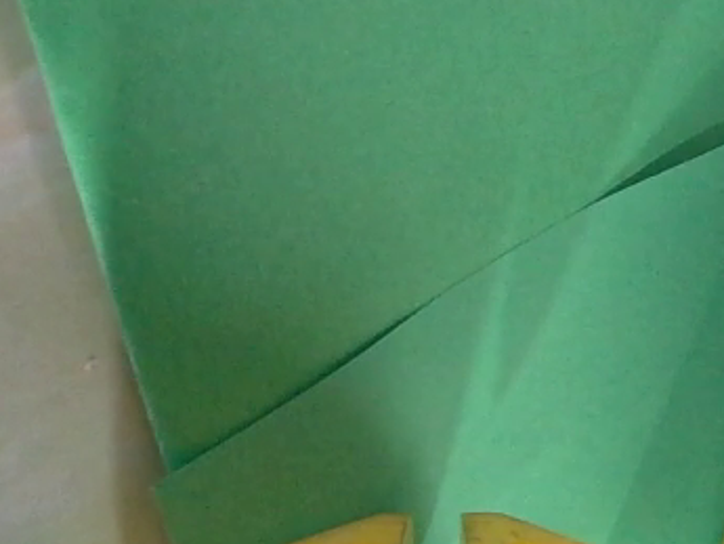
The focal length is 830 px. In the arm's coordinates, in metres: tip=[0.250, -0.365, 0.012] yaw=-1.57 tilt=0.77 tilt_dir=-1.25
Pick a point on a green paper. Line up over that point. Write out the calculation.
Green paper: at (370, 1)
Going straight down, the gripper lands at: (433, 501)
Gap right in the picture ≈ -0.009 m
Gap up in the picture ≈ 0.055 m
Picture right, in the arm's axes = (cos(yaw), sin(yaw)) = (cos(-1.57), sin(-1.57)) = (0.001, -1.000)
Picture up, in the arm's axes = (-sin(yaw), cos(yaw)) = (1.000, 0.001)
Move = gap right × picture right + gap up × picture up = -0.009 × (0.001, -1.000) + 0.055 × (1.000, 0.001) = (0.055, 0.009) m
Goal = tip + move = (0.250, -0.365) + (0.055, 0.009) = (0.305, -0.356) m
Length of the move = √(0.055² + 0.009²) = 0.056 m
Lined up already (within 0.02 m)? 0.056 ≥ 0.02, so no
